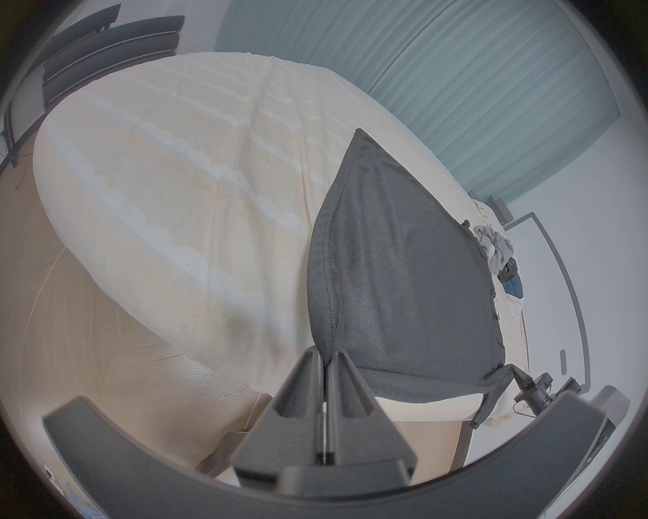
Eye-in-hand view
Of point x=410, y=393 and point x=437, y=154, the one farther from the camera is point x=437, y=154.
The distance from point x=437, y=154 to point x=264, y=331 is 190 cm.
Point x=264, y=331 appears at a camera distance of 11 cm.
Between point x=387, y=286 and point x=262, y=339, the more distant from the lens is point x=387, y=286.
In this image, the depth of point x=328, y=245 is roughly 15 cm.
The estimated depth of point x=204, y=145 from the camera is 13 cm.
